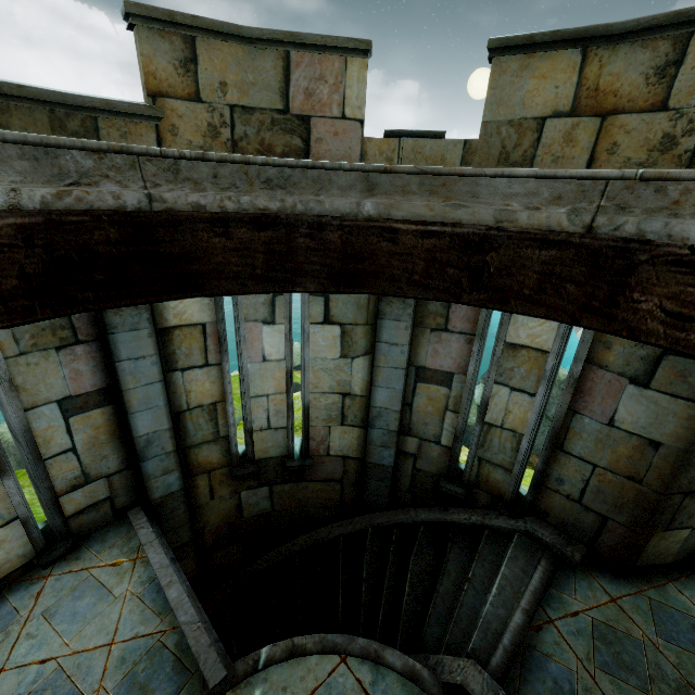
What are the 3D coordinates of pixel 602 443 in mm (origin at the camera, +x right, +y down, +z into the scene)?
(3072, 1159, 4191)

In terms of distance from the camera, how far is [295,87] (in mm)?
3869

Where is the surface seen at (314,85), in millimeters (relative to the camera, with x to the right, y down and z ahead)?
(-370, -2927, 3879)

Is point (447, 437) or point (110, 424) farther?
point (447, 437)

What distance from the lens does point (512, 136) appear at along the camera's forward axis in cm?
377

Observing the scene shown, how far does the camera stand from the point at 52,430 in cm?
399

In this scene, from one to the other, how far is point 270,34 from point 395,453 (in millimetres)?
5758

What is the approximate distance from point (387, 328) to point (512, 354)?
66.3 inches

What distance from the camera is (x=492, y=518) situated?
17.3 feet

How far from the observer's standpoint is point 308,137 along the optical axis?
4078 millimetres

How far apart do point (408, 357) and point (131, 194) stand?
420 cm

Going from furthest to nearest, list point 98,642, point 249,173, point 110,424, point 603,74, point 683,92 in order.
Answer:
point 110,424, point 98,642, point 603,74, point 683,92, point 249,173

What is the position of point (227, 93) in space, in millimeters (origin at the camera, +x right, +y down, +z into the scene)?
(-1300, -2748, 3766)

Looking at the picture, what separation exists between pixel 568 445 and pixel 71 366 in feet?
20.0

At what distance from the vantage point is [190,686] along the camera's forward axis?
3322 millimetres

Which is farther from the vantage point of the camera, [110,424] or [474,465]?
[474,465]

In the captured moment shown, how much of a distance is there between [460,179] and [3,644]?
233 inches

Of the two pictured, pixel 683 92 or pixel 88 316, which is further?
pixel 88 316

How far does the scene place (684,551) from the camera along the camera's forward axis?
4469 millimetres

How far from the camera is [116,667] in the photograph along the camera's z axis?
3430mm

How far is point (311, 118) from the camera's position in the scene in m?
4.00

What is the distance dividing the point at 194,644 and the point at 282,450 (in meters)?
2.72

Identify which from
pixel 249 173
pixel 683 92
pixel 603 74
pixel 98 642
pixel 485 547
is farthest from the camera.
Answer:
pixel 485 547
